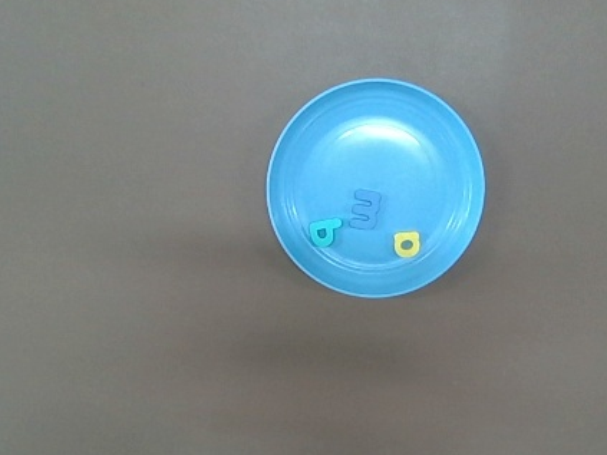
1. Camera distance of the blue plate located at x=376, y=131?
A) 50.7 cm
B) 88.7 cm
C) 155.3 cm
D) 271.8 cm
A
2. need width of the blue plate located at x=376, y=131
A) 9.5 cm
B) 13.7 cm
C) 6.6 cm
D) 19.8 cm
D
